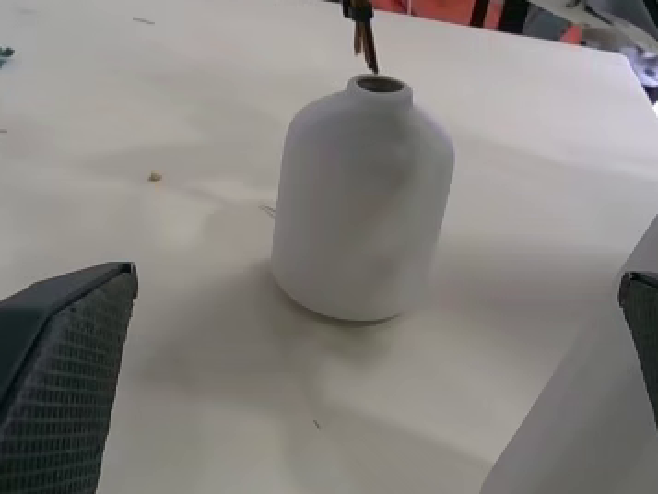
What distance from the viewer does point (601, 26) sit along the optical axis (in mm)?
338

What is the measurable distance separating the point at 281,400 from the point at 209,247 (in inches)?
4.21

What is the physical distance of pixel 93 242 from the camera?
34.4cm

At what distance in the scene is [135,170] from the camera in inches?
16.14

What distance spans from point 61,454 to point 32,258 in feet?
0.896

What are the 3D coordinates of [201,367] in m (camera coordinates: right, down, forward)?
(-0.049, 0.046, 0.280)

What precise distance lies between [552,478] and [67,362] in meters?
0.126

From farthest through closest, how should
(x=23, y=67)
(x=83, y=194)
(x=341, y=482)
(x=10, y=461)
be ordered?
(x=23, y=67), (x=83, y=194), (x=341, y=482), (x=10, y=461)

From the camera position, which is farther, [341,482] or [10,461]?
[341,482]

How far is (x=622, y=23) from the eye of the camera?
327 mm

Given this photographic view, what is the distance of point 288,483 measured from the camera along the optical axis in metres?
0.236

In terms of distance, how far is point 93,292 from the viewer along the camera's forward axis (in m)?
0.088

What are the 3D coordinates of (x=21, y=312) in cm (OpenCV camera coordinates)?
(-3.3, 0.7, 7.7)

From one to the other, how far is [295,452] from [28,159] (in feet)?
0.835

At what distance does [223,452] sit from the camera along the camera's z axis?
24.5 cm

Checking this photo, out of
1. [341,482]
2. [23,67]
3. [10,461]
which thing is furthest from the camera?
[23,67]

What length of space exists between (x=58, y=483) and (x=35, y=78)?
1.617 feet

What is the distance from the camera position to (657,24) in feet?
1.047

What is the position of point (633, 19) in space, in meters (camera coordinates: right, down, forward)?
(0.134, -0.101, 0.322)

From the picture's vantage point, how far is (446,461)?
0.252 m

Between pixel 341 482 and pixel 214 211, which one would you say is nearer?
pixel 341 482

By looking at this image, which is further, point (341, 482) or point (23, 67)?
point (23, 67)

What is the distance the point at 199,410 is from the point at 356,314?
0.078 m
